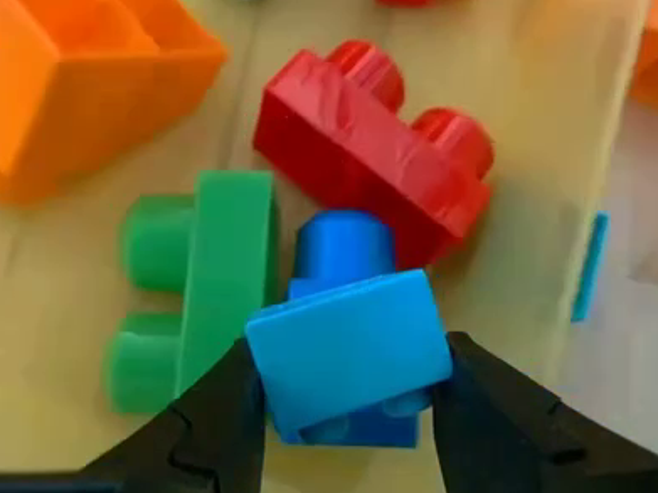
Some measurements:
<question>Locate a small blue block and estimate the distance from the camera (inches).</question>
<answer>column 349, row 354, 3 inches</answer>
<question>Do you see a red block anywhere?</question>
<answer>Yes</answer>
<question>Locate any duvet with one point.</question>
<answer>I can't spot any duvet.</answer>
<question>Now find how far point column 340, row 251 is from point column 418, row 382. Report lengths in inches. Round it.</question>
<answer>2 inches</answer>
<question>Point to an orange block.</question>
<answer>column 61, row 64</answer>
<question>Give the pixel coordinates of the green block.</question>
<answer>column 191, row 285</answer>
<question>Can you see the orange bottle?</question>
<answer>No</answer>
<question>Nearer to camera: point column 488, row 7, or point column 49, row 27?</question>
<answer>Point column 49, row 27</answer>
